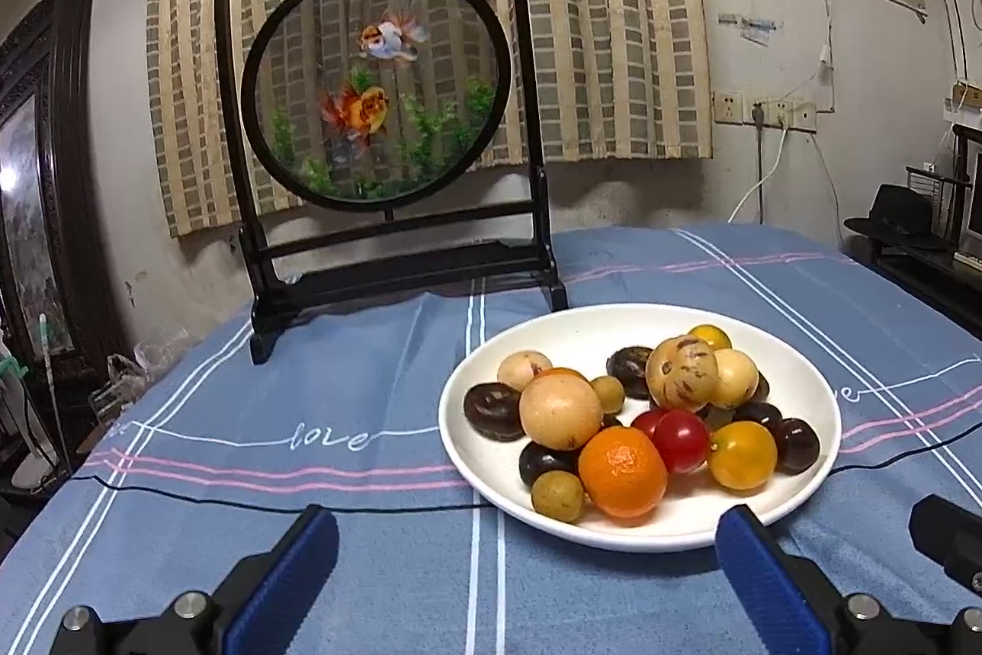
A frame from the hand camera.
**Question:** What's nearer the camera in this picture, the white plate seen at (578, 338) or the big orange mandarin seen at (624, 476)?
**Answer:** The big orange mandarin.

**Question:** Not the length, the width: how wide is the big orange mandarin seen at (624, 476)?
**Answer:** 3.9 cm.

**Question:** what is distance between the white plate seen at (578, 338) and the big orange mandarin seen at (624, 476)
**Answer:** 18.9 cm.

